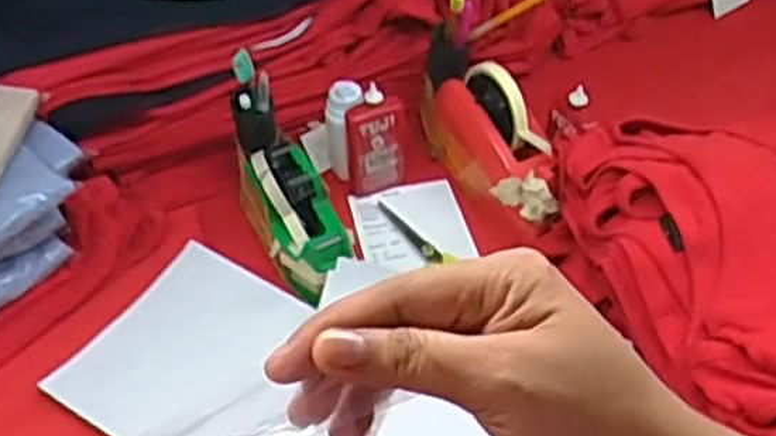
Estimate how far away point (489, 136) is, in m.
0.850
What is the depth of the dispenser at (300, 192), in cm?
84.7
